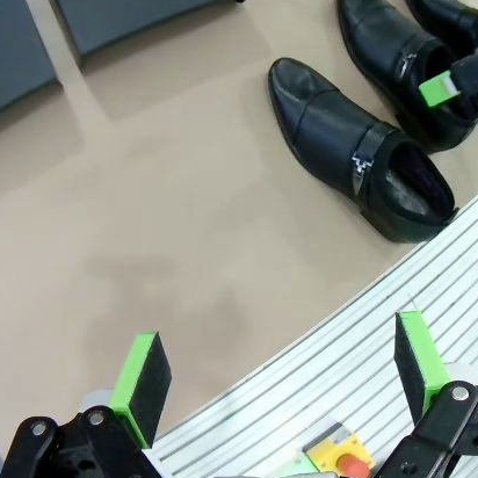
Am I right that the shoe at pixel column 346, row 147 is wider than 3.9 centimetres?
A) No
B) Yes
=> B
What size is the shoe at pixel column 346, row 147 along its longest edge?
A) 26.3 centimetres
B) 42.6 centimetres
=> A
